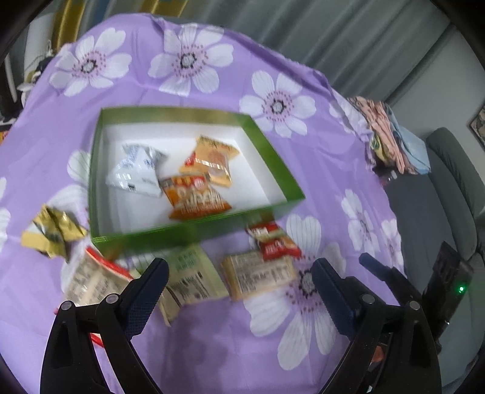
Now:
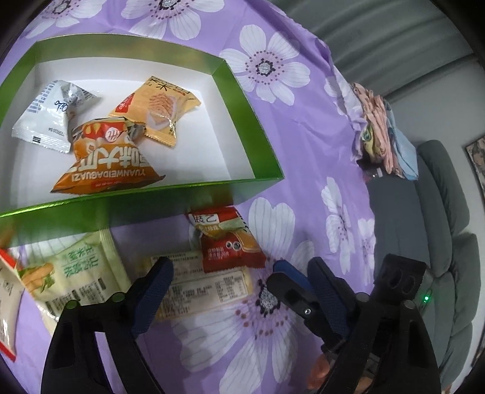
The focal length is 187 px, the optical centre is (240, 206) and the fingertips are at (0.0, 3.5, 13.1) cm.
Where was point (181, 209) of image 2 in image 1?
[242, 226]
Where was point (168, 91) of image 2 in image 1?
[218, 147]
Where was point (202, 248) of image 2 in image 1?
[261, 248]
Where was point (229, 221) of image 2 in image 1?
[274, 231]
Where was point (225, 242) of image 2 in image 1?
[275, 242]
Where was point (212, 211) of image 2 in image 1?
[262, 225]
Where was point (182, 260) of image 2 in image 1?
[249, 256]
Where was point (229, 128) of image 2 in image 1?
[262, 166]
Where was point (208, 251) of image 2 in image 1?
[265, 249]
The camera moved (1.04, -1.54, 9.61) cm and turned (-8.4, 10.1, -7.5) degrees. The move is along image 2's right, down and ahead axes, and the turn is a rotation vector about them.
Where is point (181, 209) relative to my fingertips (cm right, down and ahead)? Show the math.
Same point in image 1: (242, 226)
Lens distortion: too large to triangulate
Estimated depth: about 15.1 cm
Right of the camera: about -5.0 cm
Down from the camera: about 0.2 cm
Offset = (right, down, depth) - fingertips = (-5.0, 0.2, 15.1) - (0.0, 3.5, 13.1) = (-5.0, -3.3, 2.0) cm
Would the fingertips close on that exact spot? no
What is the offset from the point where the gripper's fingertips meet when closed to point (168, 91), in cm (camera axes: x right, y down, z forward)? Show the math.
Same point in image 1: (218, 147)
Lens distortion: too large to triangulate
Estimated depth: about 16.5 cm
Right of the camera: about -7.9 cm
Down from the camera: about -12.7 cm
Offset = (right, down, depth) - fingertips = (-7.9, -12.7, 16.5) - (0.0, 3.5, 13.1) = (-7.9, -16.2, 3.4) cm
Would the fingertips close on that exact spot? no
